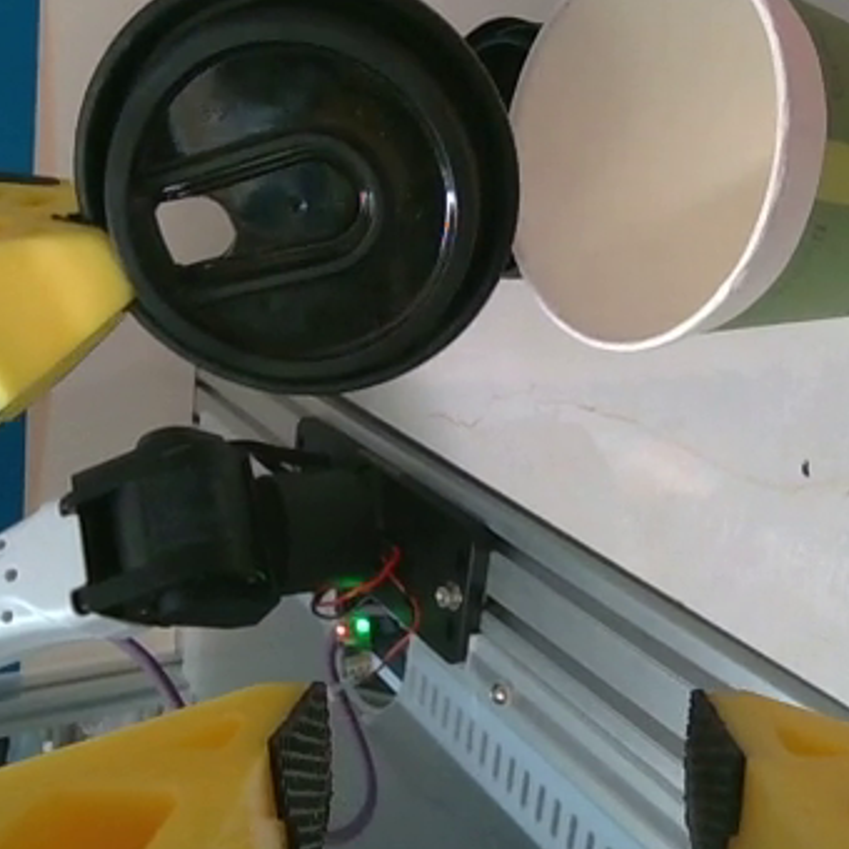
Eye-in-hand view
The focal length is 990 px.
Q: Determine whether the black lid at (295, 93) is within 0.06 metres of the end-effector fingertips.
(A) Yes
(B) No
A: B
